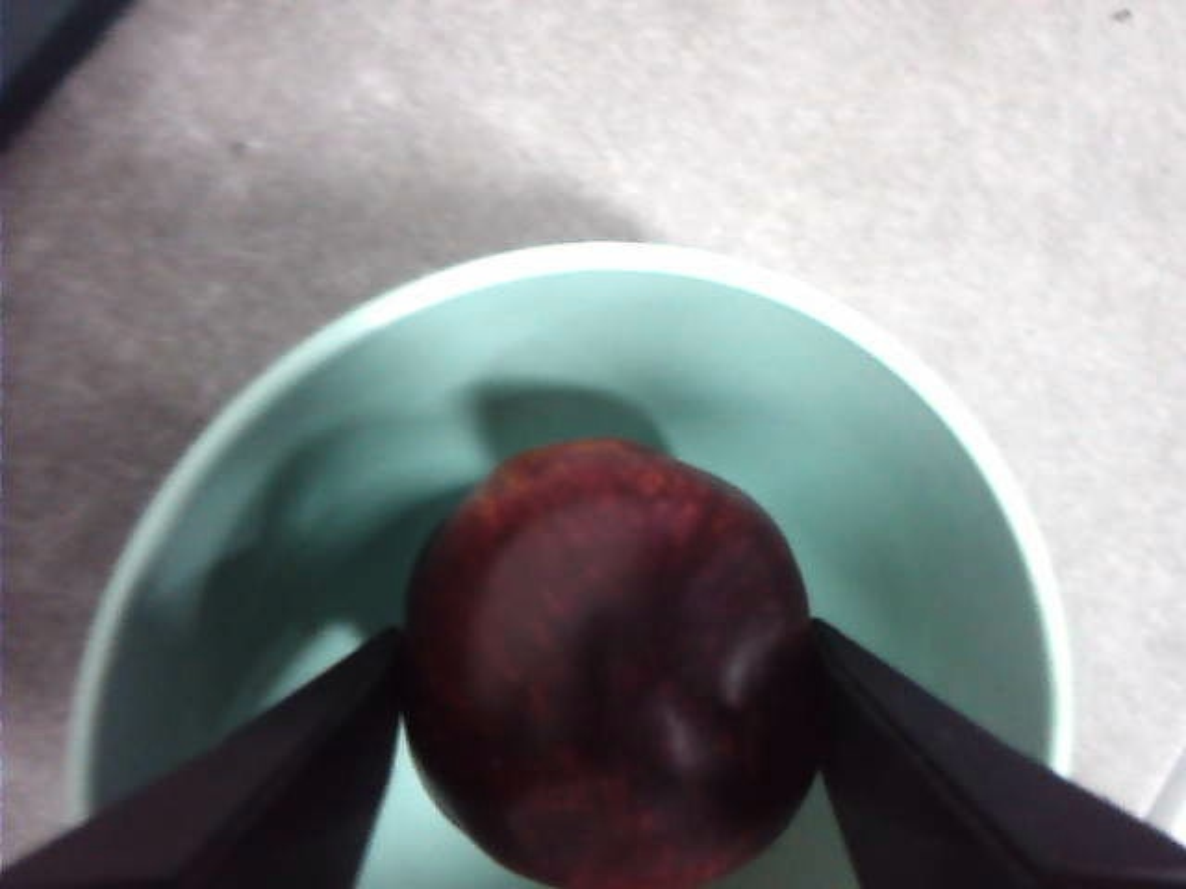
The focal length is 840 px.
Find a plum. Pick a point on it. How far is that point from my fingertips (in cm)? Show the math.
Where the fingertips would meet: at (613, 647), depth: about 12.3 cm
Plum: at (616, 723), depth: about 9.8 cm
Ahead = object depth - fingertip depth = 9.8 - 12.3 = -2.5 cm
Right of the fingertips: about 0.0 cm
Down from the fingertips: about 0.3 cm
Distance = sqrt(ahead^2 + right^2 + down^2) = sqrt((-2.5)^2 + 0.0^2 + 0.3^2) = 2.5 cm
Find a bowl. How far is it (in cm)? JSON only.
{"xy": [269, 554], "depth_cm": 12.3}
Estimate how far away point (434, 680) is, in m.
0.106
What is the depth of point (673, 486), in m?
0.112
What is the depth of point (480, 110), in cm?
15.4
